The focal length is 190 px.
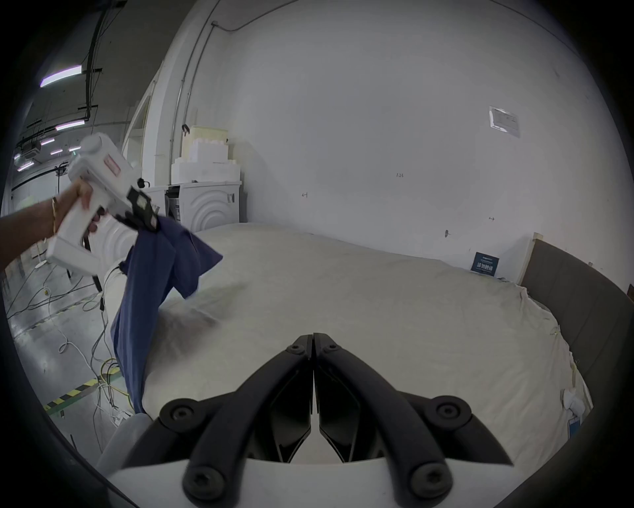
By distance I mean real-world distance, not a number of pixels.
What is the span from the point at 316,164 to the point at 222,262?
0.909m

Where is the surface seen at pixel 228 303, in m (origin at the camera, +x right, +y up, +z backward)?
(-0.252, -0.138, -0.480)

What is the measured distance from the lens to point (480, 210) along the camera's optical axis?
79.0 centimetres

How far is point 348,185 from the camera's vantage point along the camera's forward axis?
45.26 inches

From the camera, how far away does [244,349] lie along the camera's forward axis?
346 mm

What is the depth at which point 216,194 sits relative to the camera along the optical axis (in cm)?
126.2

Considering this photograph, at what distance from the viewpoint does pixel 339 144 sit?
109.1 centimetres

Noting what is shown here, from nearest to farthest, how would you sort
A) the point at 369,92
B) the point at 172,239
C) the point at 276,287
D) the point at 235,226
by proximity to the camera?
the point at 172,239 → the point at 276,287 → the point at 369,92 → the point at 235,226

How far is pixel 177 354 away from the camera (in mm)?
288

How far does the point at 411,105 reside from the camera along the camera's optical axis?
0.796 m

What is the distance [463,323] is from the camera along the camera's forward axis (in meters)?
0.434

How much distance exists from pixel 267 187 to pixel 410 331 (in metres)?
1.440

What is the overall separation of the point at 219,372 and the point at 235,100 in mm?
2210

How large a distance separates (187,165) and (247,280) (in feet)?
3.446

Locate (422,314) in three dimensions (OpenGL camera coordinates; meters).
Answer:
(0.316, -0.180, -0.489)

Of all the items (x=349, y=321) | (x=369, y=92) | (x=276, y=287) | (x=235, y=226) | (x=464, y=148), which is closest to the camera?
(x=349, y=321)

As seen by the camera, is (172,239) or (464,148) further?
(464,148)

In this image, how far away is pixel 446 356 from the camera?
33.3 cm

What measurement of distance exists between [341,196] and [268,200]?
0.641m

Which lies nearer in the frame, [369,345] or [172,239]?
[172,239]

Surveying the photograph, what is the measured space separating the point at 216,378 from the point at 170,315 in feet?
0.819

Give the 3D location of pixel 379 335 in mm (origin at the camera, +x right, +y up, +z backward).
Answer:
(151, -197, -413)
